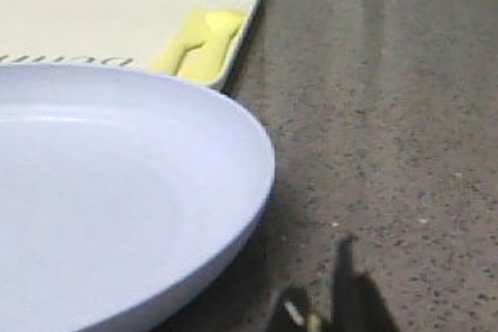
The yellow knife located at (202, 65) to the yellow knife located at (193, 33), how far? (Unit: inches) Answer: Somewhere around 2.6 inches.
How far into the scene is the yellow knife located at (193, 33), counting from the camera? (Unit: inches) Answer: Roughly 20.6 inches from the viewpoint.
